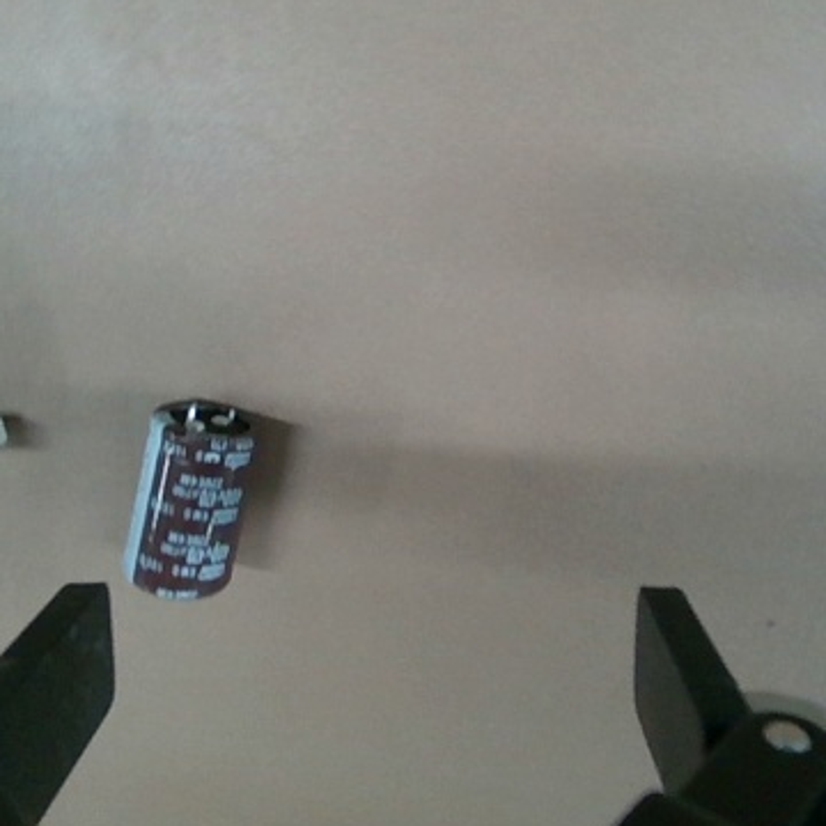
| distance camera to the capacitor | 22.8cm |
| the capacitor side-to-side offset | Left 5.0cm |
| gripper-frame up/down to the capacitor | Up 0.4cm |
